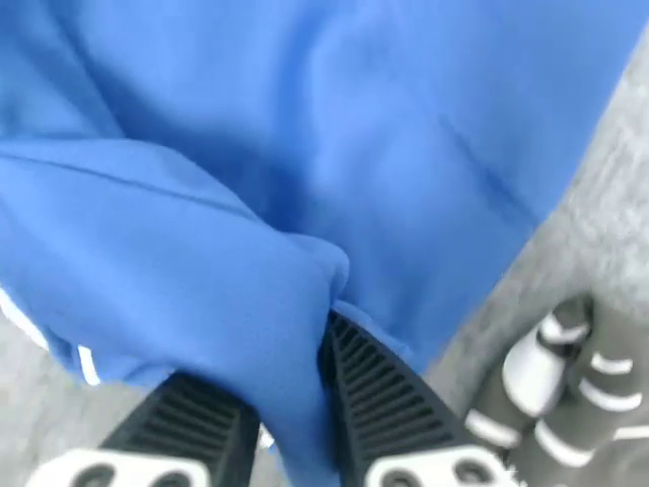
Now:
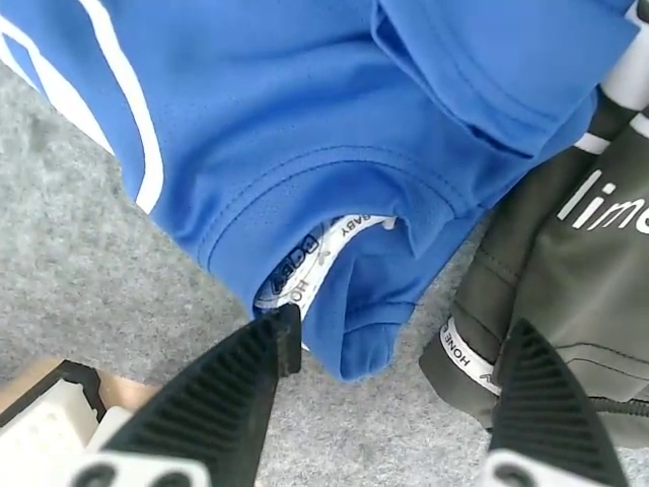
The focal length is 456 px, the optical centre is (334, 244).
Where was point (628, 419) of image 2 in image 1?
out of view
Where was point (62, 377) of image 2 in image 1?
out of view
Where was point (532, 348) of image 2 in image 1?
on the gripper
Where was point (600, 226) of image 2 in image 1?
out of view
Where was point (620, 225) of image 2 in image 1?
out of view
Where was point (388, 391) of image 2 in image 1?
out of view
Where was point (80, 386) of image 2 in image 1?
out of view
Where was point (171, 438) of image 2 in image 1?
on the gripper
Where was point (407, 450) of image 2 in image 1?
out of view
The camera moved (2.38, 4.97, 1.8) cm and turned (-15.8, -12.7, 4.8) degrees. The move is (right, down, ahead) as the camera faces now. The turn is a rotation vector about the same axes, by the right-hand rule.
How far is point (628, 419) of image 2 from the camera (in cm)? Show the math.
Match in image 1: out of view, so can't triangulate
Estimated depth ≈ 18.4 cm
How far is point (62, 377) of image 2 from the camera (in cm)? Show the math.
Match in image 1: out of view, so can't triangulate
Estimated depth ≈ 19.8 cm
